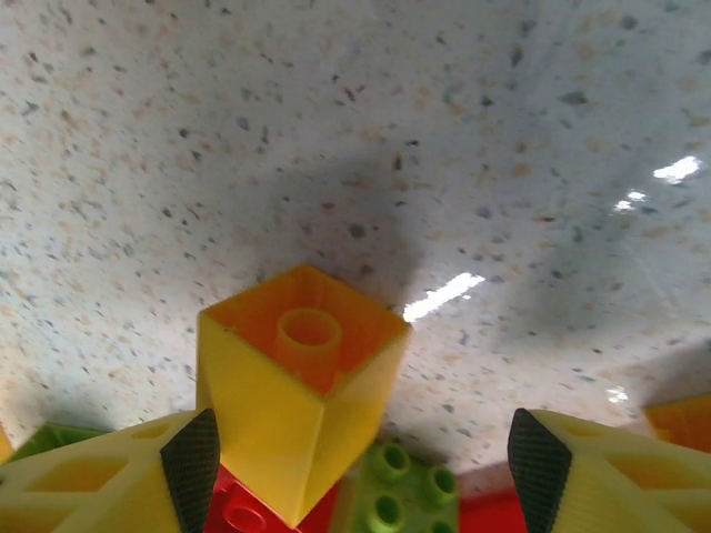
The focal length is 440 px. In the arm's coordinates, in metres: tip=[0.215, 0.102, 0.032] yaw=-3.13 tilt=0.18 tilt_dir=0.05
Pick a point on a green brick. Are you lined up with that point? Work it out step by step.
Green brick: at (391, 493)
Where the gripper would land: (365, 422)
Gap right in the picture ≈ 0.006 m
Gap up in the picture ≈ -0.033 m
Picture right, in the arm's axes = (cos(yaw), sin(yaw)) = (cos(-3.13), sin(-3.13)) = (-1.000, -0.012)
Picture up, in the arm's axes = (-sin(yaw), cos(yaw)) = (0.012, -1.000)
Move = gap right × picture right + gap up × picture up = 0.006 × (-1.000, -0.012) + (-0.033) × (0.012, -1.000) = (-0.006, 0.033) m
Goal = tip + move = (0.215, 0.102) + (-0.006, 0.033) = (0.209, 0.135) m
Length of the move = √((-0.006)² + 0.033²) = 0.034 m
Lined up (within 0.02 m)? 0.034 ≥ 0.02, so no
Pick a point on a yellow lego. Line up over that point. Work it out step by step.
Yellow lego: at (300, 354)
Where the gripper would land: (365, 422)
Gap right in the picture ≈ -0.012 m
Gap up in the picture ≈ 0.020 m
Picture right, in the arm's axes = (cos(yaw), sin(yaw)) = (cos(-3.13), sin(-3.13)) = (-1.000, -0.012)
Picture up, in the arm's axes = (-sin(yaw), cos(yaw)) = (0.012, -1.000)
Move = gap right × picture right + gap up × picture up = -0.012 × (-1.000, -0.012) + 0.020 × (0.012, -1.000) = (0.012, -0.020) m
Goal = tip + move = (0.215, 0.102) + (0.012, -0.020) = (0.227, 0.082) m
Length of the move = √(0.012² + (-0.020)²) = 0.023 m
Lined up already (within 0.02 m)? 0.023 ≥ 0.02, so no
